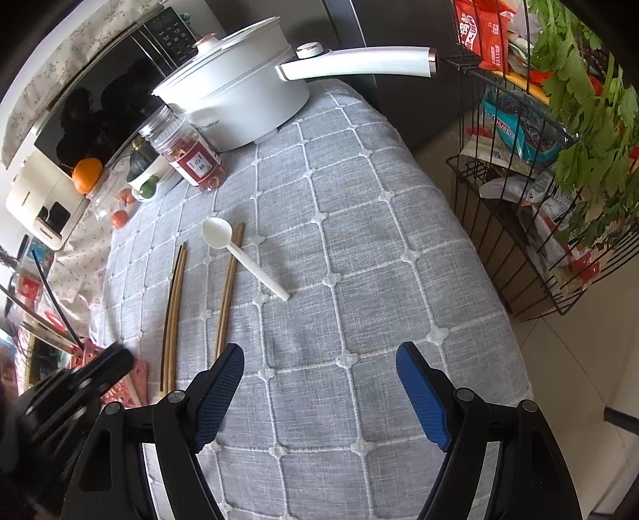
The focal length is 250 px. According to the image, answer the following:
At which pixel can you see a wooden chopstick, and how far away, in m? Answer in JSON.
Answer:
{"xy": [229, 288], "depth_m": 0.245}

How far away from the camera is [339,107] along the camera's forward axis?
31.1cm

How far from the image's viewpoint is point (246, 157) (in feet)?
1.08

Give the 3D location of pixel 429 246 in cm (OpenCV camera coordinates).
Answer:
(9.1, -3.0, 19.3)

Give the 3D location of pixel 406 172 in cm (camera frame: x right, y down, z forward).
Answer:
(8.9, -11.4, 22.9)

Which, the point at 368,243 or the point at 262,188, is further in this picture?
the point at 262,188

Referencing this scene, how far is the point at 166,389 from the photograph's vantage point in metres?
0.22

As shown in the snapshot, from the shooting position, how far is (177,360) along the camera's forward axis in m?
0.24

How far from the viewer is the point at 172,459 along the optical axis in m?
0.04

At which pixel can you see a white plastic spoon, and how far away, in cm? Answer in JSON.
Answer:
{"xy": [241, 257], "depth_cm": 24.1}

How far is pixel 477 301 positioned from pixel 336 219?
0.15 meters

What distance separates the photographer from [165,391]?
0.22 meters

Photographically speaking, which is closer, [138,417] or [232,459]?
[138,417]

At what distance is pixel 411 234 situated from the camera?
0.20m

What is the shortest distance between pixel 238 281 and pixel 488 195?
1.141 feet

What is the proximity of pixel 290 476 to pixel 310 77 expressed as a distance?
1.457ft

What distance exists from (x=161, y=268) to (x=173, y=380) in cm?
16.4

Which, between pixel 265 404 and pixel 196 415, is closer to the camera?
pixel 196 415

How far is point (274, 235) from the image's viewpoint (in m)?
0.25
